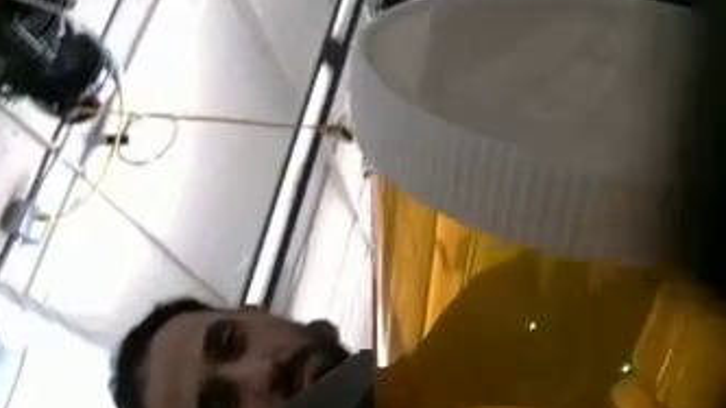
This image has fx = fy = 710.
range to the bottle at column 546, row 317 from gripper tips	0.039 meters.
